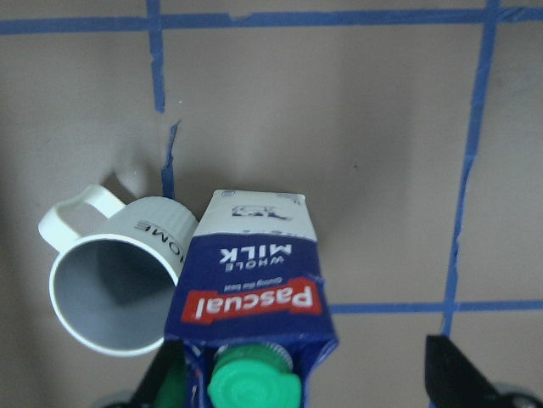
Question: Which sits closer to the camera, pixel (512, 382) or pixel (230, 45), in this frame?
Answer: pixel (230, 45)

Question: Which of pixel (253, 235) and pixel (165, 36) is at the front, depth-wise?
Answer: pixel (253, 235)

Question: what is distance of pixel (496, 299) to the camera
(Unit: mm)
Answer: 354 mm

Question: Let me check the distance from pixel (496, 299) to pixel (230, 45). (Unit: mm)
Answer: 317 mm

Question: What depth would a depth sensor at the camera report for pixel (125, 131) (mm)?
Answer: 308 mm

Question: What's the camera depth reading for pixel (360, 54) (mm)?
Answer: 292 mm

